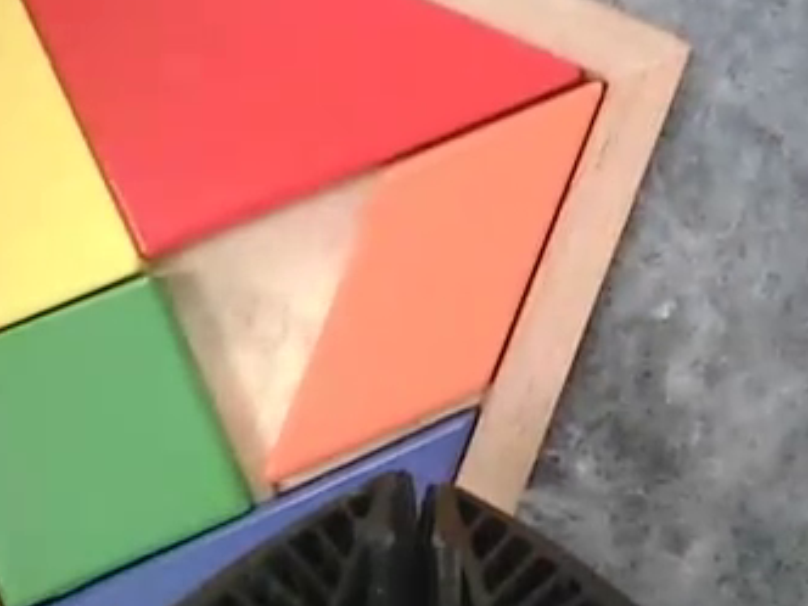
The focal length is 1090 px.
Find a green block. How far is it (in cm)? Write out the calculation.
Pixel: (71, 427)
Opposite edges: (27, 325), (132, 560)
Size in the image = √((132 − 27)² + (560 − 325)²) = 257 px
Real size ≈ 3.5 cm
Depth = focal length × real size / size in the image = 1090 × 3.5 / 257 = 14.8 cm
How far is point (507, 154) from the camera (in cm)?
16.0
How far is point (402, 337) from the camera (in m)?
0.159
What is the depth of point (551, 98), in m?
0.161
